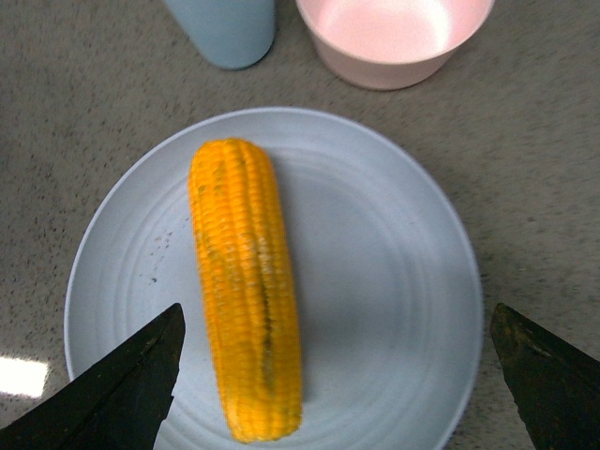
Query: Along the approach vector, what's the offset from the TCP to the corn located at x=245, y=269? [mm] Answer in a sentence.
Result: For the fingertips to be even with the corn located at x=245, y=269, the arm must advance 68 millimeters.
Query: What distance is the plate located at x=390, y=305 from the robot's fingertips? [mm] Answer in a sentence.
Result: The separation between the fingertips and the plate located at x=390, y=305 measures 124 millimeters.
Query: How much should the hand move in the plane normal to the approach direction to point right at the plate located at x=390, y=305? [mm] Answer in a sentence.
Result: The gripper should go 43 millimeters to the right and 75 millimeters down.
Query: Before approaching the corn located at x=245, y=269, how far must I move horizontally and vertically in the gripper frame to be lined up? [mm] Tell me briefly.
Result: Go 34 millimeters to the left and 35 millimeters down.
